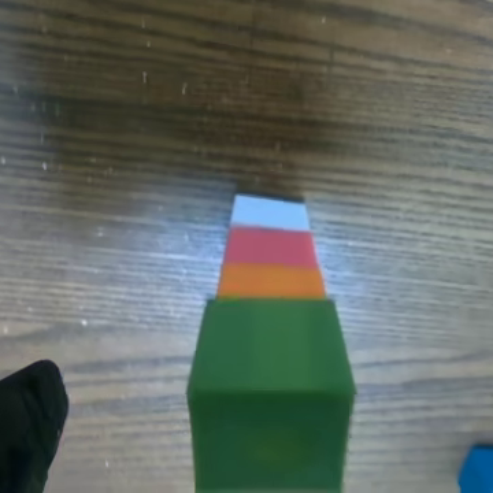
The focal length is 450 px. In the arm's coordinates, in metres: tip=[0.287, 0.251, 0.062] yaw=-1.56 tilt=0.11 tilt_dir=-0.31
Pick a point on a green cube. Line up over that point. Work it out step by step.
Green cube: at (273, 389)
Going straight down, the gripper lands at: (282, 389)
Offset right in the picture: about -0.002 m
Offset up in the picture: about 0.014 m
Picture right, in the arm's axes = (cos(yaw), sin(yaw)) = (cos(-1.56), sin(-1.56)) = (0.011, -1.000)
Picture up, in the arm's axes = (-sin(yaw), cos(yaw)) = (1.000, 0.011)
Move = offset right * picture right + offset up * picture up = -0.002 * (0.011, -1.000) + 0.014 * (1.000, 0.011) = (0.014, 0.002) m
Target = tip + move = (0.287, 0.251) + (0.014, 0.002) = (0.301, 0.253) m
Distance to move = sqrt(0.014^2 + 0.002^2) = 0.014 m
Already lined up (within 0.02 m)? 0.014 < 0.02, so yes
